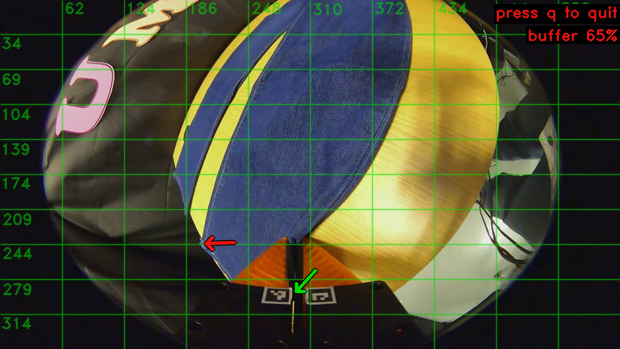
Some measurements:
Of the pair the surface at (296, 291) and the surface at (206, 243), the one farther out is the surface at (206, 243).
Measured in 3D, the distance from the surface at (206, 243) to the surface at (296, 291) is 261 mm.
